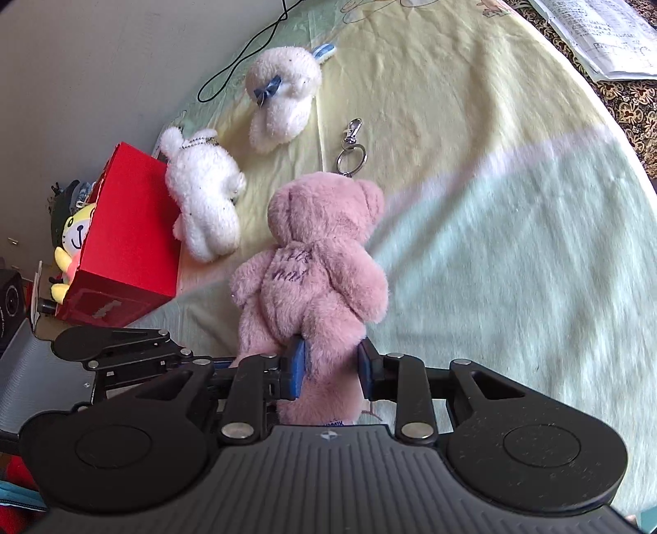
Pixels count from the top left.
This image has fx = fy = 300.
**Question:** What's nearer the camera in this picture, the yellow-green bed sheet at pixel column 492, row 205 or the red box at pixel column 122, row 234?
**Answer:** the yellow-green bed sheet

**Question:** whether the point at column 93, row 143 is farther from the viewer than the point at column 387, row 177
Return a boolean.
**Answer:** true

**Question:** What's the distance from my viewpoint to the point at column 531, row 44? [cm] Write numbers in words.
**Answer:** fifteen centimetres

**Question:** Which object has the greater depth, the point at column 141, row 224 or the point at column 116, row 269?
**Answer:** the point at column 141, row 224

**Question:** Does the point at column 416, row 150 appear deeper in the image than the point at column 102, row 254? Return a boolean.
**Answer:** false

